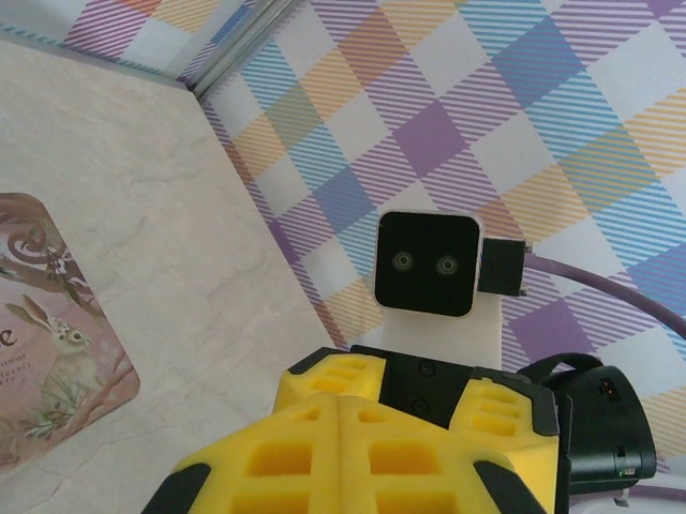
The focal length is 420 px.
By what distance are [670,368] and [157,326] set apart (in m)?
0.668

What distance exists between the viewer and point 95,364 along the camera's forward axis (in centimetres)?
29.5

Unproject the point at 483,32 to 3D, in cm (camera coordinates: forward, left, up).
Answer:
(60.3, -21.2, 32.7)

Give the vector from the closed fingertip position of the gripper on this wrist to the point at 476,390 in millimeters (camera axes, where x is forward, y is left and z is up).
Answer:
(39, -43, -6)

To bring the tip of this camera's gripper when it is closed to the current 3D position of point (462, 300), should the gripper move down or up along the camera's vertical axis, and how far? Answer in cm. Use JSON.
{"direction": "up", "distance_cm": 1.9}

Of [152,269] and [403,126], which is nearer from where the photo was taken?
[152,269]

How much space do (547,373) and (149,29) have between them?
70.2 centimetres

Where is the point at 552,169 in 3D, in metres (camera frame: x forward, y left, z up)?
(0.594, -0.306, 0.126)

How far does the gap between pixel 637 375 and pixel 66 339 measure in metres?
0.690

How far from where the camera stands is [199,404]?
446 mm

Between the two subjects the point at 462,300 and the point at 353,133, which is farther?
the point at 353,133

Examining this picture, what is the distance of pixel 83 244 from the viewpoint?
1.415 feet

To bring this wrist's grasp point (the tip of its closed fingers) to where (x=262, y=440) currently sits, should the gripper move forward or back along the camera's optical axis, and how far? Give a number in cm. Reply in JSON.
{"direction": "back", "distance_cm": 2.3}

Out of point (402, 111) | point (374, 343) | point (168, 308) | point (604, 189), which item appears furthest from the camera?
point (374, 343)

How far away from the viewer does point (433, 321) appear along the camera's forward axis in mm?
174

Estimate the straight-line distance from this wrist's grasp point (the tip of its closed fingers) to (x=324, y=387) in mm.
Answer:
32

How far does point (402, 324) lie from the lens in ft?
0.588

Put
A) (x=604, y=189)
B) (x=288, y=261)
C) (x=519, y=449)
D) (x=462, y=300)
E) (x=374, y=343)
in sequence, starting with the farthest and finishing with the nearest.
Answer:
(x=288, y=261), (x=374, y=343), (x=604, y=189), (x=462, y=300), (x=519, y=449)

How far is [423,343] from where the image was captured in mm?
176

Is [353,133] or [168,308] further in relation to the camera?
[353,133]

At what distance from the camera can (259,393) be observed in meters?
0.521

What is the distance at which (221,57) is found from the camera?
75.6 cm

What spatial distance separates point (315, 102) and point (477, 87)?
0.268m

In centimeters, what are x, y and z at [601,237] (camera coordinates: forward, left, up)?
(58.1, -36.9, 3.0)

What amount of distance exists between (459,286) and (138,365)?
1.182ft

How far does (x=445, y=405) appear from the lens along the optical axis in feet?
0.519

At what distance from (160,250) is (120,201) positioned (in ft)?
0.238
